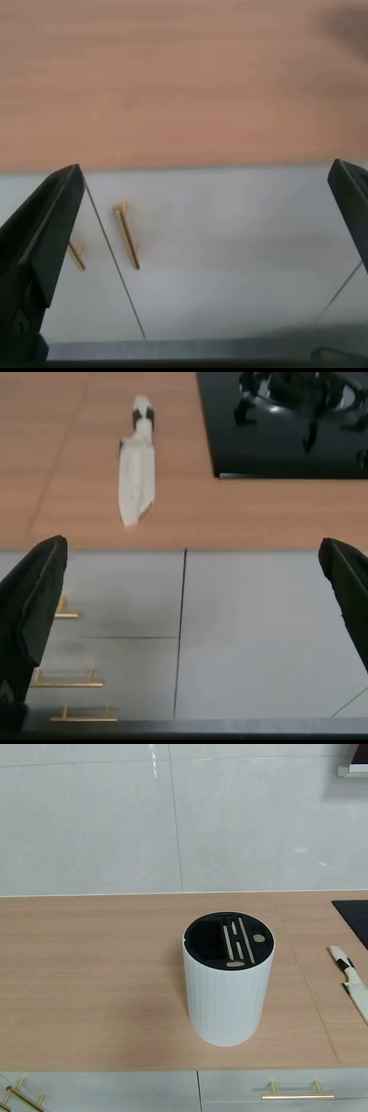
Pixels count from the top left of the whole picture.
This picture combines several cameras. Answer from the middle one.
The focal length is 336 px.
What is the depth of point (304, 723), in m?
0.953
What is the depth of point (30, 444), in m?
0.436
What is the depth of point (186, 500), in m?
0.372
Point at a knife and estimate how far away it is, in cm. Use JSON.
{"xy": [137, 464], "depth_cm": 39.1}
